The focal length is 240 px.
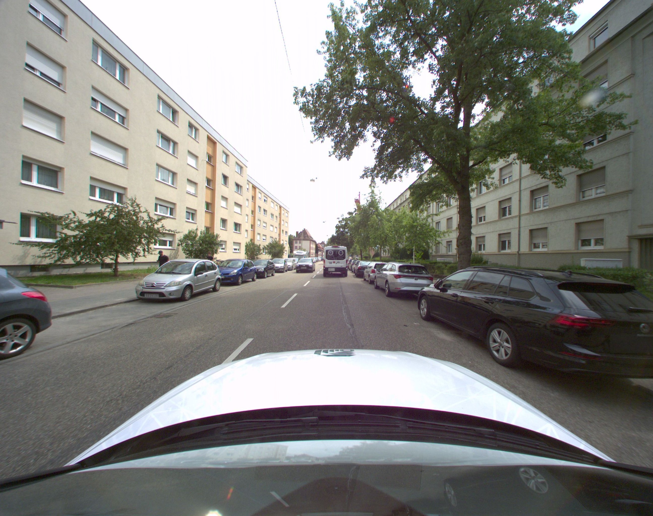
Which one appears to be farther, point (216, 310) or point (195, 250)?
point (195, 250)

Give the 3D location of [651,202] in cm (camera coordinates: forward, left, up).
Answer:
(1202, -1578, 264)

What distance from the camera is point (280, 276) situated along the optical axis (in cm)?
2238

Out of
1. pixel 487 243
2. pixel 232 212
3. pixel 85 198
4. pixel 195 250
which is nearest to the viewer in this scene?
pixel 85 198

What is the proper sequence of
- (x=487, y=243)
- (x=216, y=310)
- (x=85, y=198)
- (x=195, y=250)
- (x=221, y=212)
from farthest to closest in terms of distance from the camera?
(x=221, y=212) > (x=487, y=243) > (x=195, y=250) > (x=85, y=198) > (x=216, y=310)

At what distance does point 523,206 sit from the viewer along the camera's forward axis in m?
19.8

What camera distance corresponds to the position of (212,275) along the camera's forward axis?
35.7 ft

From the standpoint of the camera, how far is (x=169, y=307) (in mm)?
7912

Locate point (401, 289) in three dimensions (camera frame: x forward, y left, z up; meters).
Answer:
(9.23, -2.67, -1.21)

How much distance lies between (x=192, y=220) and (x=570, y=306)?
2877cm

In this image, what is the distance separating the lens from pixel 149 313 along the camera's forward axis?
22.8 ft

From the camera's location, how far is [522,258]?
1986 centimetres

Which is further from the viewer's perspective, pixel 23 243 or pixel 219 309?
pixel 23 243

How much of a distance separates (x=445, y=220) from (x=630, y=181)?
20752 millimetres

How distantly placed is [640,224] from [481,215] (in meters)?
13.7

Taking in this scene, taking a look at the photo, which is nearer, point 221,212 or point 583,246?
point 583,246

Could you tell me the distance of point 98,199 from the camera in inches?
615

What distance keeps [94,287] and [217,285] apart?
5158 mm

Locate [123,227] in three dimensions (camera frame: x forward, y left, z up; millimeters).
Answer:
(13073, 11119, 1512)

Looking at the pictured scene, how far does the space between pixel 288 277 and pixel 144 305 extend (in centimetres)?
1361

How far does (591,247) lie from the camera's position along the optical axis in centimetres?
1482

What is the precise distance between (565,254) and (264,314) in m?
19.8

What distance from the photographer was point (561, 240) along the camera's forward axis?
16.5 m
